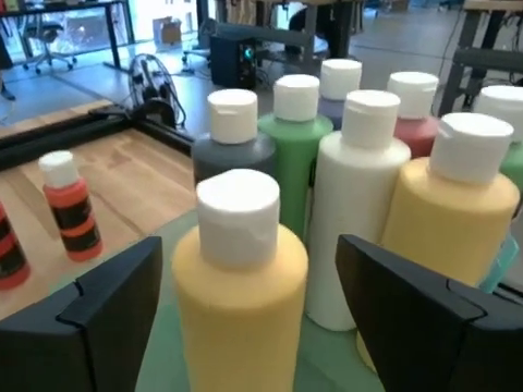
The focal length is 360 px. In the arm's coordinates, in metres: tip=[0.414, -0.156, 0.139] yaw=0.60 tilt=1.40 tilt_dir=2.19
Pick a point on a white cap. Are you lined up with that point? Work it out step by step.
White cap: at (240, 194)
Spot straight below the gripper: (258, 252)
Offset right in the image ≈ -0.004 m
Offset up in the image ≈ 0.012 m
Image right, in the arm's axes = (cos(yaw), sin(yaw)) = (cos(0.60), sin(0.60)) = (0.825, 0.565)
Image up, in the arm's axes = (-sin(yaw), cos(yaw)) = (-0.565, 0.825)
Move = offset right × image right + offset up × image up = -0.004 × (0.825, 0.565) + 0.012 × (-0.565, 0.825) = (-0.010, 0.008) m
Goal = tip + move = (0.414, -0.156) + (-0.010, 0.008) = (0.404, -0.148) m
Length of the move = √((-0.010)² + 0.008²) = 0.013 m
Lined up (within 0.02 m)? 0.013 < 0.02, so yes
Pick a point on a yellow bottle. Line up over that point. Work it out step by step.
Yellow bottle: at (240, 256)
Spot straight below the gripper: (258, 252)
Offset right in the image ≈ -0.005 m
Offset up in the image ≈ 0.001 m
Image right, in the arm's axes = (cos(yaw), sin(yaw)) = (cos(0.60), sin(0.60)) = (0.825, 0.565)
Image up, in the arm's axes = (-sin(yaw), cos(yaw)) = (-0.565, 0.825)
Move = offset right × image right + offset up × image up = -0.005 × (0.825, 0.565) + 0.001 × (-0.565, 0.825) = (-0.005, -0.002) m
Goal = tip + move = (0.414, -0.156) + (-0.005, -0.002) = (0.409, -0.158) m
Length of the move = √((-0.005)² + (-0.002)²) = 0.005 m
Lined up before moving (within 0.02 m)? 0.005 < 0.02, so yes
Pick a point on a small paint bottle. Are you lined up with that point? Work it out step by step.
Small paint bottle: at (65, 190)
Spot straight below the gripper: (258, 252)
Offset right in the image ≈ -0.148 m
Offset up in the image ≈ 0.167 m
Image right, in the arm's axes = (cos(yaw), sin(yaw)) = (cos(0.60), sin(0.60)) = (0.825, 0.565)
Image up, in the arm's axes = (-sin(yaw), cos(yaw)) = (-0.565, 0.825)
Move = offset right × image right + offset up × image up = -0.148 × (0.825, 0.565) + 0.167 × (-0.565, 0.825) = (-0.216, 0.054) m
Goal = tip + move = (0.414, -0.156) + (-0.216, 0.054) = (0.198, -0.102) m
Length of the move = √((-0.216)² + 0.054²) = 0.223 m
Lined up (within 0.02 m)? 0.223 ≥ 0.02, so no
